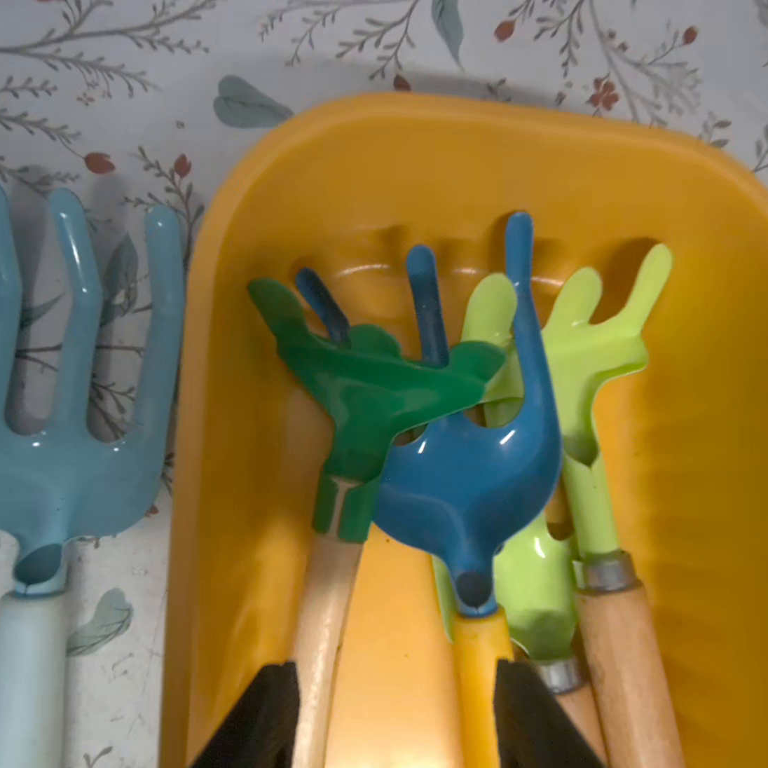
- From the wrist camera view, how far is the pale blue hand rake at (51, 485) from the fingertips? Reply in plain English.
- The pale blue hand rake at (51, 485) is 12 centimeters away.
